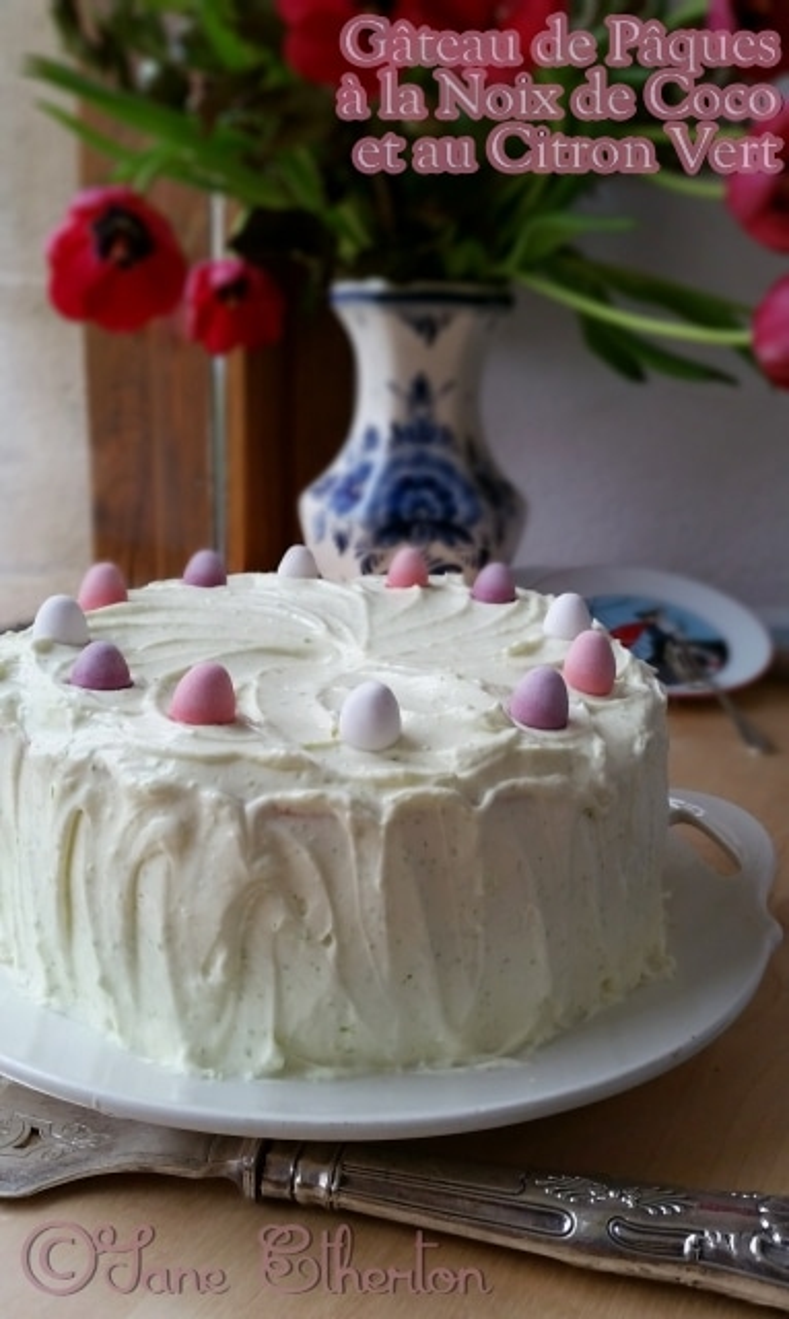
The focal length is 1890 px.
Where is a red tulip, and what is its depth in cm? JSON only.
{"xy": [114, 260], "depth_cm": 97.8}
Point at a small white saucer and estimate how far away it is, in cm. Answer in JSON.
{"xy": [668, 617], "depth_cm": 101.3}
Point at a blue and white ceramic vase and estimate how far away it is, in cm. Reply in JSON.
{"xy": [415, 437], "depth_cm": 98.2}
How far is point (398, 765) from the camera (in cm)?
65.0
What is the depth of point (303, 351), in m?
1.138
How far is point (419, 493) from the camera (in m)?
0.973
